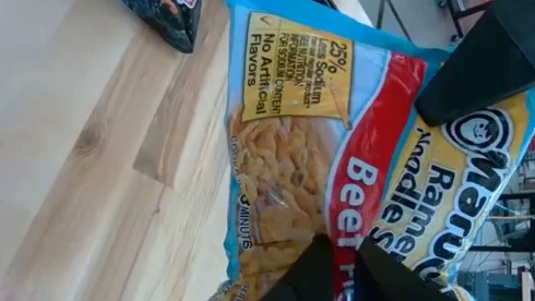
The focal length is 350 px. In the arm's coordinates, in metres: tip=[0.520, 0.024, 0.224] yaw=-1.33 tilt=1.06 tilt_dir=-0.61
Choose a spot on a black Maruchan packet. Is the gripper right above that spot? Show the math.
Black Maruchan packet: at (168, 9)
Spot straight below the gripper: (62, 264)
Gap right in the image ≈ 0.030 m
Gap up in the image ≈ 0.212 m
Image right, in the arm's axes = (cos(yaw), sin(yaw)) = (cos(-1.33), sin(-1.33)) = (0.238, -0.971)
Image up, in the arm's axes = (-sin(yaw), cos(yaw)) = (0.971, 0.238)
Move = gap right · image right + gap up · image up = 0.030 · (0.238, -0.971) + 0.212 · (0.971, 0.238) = (0.213, 0.021) m
Target = tip + move = (0.520, 0.024) + (0.213, 0.021) = (0.733, 0.045) m
Distance to move = √(0.213² + 0.021²) = 0.214 m
Lined up (within 0.02 m)? 0.214 ≥ 0.02, so no
